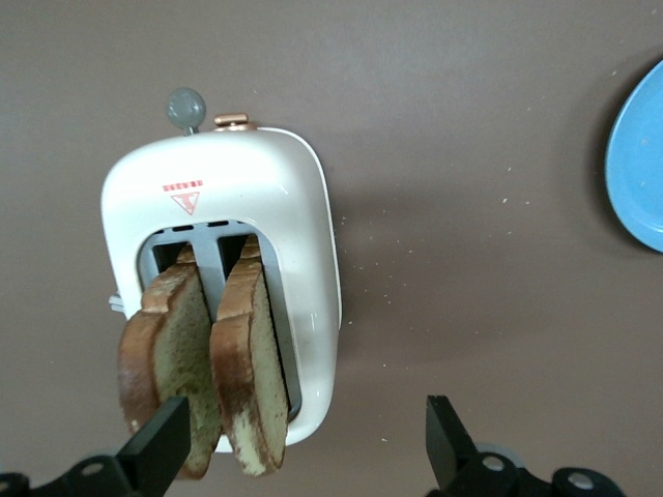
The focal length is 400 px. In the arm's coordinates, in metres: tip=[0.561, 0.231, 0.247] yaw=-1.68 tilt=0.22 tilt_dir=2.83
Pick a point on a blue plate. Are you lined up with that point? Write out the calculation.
Blue plate: at (634, 159)
Where the gripper would land: (328, 287)
Gap right in the image ~ 0.277 m
Gap up in the image ~ 0.076 m
Image right, in the arm's axes = (cos(yaw), sin(yaw)) = (cos(-1.68), sin(-1.68)) = (-0.109, -0.994)
Image up, in the arm's axes = (-sin(yaw), cos(yaw)) = (0.994, -0.109)
Move = gap right * image right + gap up * image up = 0.277 * (-0.109, -0.994) + 0.076 * (0.994, -0.109) = (0.045, -0.284) m
New position = tip + move = (0.561, 0.231) + (0.045, -0.284) = (0.606, -0.053) m
Distance to move = sqrt(0.045**2 + (-0.284)**2) = 0.288 m
Lined up (within 0.02 m)? 0.288 >= 0.02, so no
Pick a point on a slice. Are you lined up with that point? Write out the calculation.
Slice: at (247, 375)
Where the gripper would land: (328, 287)
Gap right in the image ~ -0.033 m
Gap up in the image ~ -0.003 m
Image right, in the arm's axes = (cos(yaw), sin(yaw)) = (cos(-1.68), sin(-1.68)) = (-0.109, -0.994)
Image up, in the arm's axes = (-sin(yaw), cos(yaw)) = (0.994, -0.109)
Move = gap right * image right + gap up * image up = -0.033 * (-0.109, -0.994) + (-0.003) * (0.994, -0.109) = (0.001, 0.033) m
New position = tip + move = (0.561, 0.231) + (0.001, 0.033) = (0.562, 0.264) m
Distance to move = sqrt(0.001**2 + 0.033**2) = 0.033 m
Lined up (within 0.02 m)? 0.033 >= 0.02, so no
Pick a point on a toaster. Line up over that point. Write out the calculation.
Toaster: at (205, 191)
Where the gripper would land: (328, 287)
Gap right in the image ~ -0.068 m
Gap up in the image ~ 0.074 m
Image right, in the arm's axes = (cos(yaw), sin(yaw)) = (cos(-1.68), sin(-1.68)) = (-0.109, -0.994)
Image up, in the arm's axes = (-sin(yaw), cos(yaw)) = (0.994, -0.109)
Move = gap right * image right + gap up * image up = -0.068 * (-0.109, -0.994) + 0.074 * (0.994, -0.109) = (0.081, 0.060) m
New position = tip + move = (0.561, 0.231) + (0.081, 0.060) = (0.642, 0.291) m
Distance to move = sqrt(0.081**2 + 0.060**2) = 0.101 m
Already lined up (within 0.02 m)? 0.101 >= 0.02, so no
